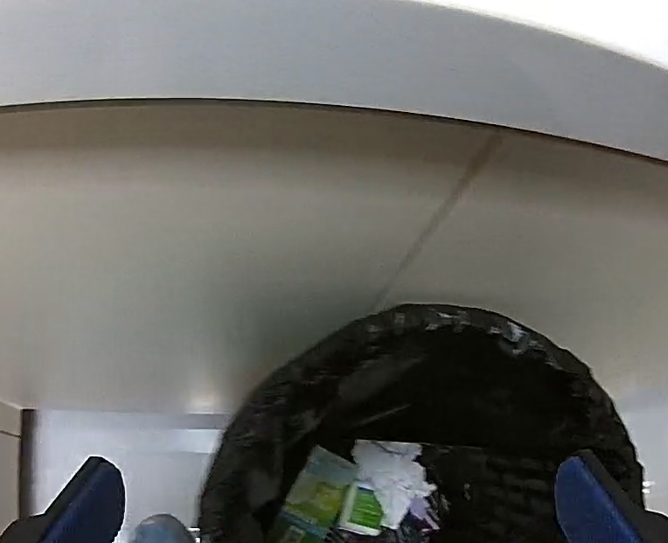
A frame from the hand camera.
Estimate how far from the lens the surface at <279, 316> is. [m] ~0.341 meters
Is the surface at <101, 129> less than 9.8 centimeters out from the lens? no
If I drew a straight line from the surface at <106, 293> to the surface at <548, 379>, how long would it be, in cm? ~27.6 centimeters
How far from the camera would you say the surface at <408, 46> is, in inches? ~4.5 inches
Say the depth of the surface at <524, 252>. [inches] ~10.2 inches
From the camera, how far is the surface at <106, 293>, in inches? ~11.6 inches
